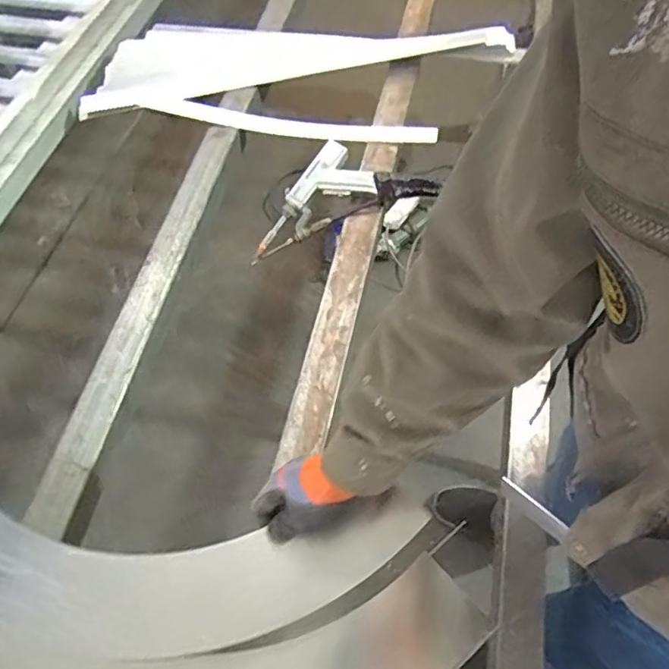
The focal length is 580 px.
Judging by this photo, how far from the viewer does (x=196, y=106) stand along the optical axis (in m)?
1.156

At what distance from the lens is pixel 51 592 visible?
62.4 cm

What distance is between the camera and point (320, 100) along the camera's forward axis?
51.15 inches

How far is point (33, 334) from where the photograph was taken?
1.620 meters

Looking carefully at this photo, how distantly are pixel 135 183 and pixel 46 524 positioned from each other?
1.517m

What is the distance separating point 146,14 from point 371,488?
1.389 meters

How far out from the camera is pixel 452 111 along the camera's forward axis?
193.2 cm

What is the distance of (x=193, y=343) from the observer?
1.578 meters

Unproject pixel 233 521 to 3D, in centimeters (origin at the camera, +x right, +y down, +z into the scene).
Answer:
(-23.1, 42.7, 132.9)

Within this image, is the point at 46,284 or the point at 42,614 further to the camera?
the point at 46,284

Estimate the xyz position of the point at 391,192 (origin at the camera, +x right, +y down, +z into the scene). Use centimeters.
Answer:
(9.5, -24.0, 98.0)

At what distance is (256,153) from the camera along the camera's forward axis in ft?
5.584

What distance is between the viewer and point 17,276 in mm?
1798

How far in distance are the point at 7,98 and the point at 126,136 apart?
0.891m

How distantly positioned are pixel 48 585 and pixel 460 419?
0.475 meters

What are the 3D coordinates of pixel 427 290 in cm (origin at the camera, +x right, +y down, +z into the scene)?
(7.3, -3.5, 46.0)

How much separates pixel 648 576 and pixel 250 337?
1.254 metres

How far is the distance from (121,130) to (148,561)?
6.099ft

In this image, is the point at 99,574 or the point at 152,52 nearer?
the point at 99,574

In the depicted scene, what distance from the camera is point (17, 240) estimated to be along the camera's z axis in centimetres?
185.4

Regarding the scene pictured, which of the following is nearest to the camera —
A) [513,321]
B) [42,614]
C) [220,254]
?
[513,321]

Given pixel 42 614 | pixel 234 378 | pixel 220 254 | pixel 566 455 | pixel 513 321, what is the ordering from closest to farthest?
1. pixel 513 321
2. pixel 42 614
3. pixel 566 455
4. pixel 234 378
5. pixel 220 254
